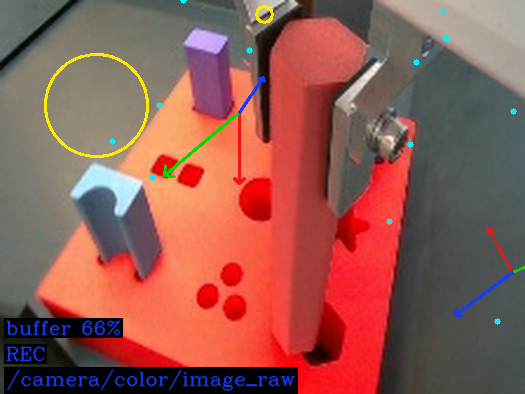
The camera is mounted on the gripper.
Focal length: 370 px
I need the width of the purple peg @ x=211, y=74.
3.3 centimetres

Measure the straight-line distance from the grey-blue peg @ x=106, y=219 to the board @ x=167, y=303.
5.8 centimetres

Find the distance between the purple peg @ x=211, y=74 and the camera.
31.1 centimetres

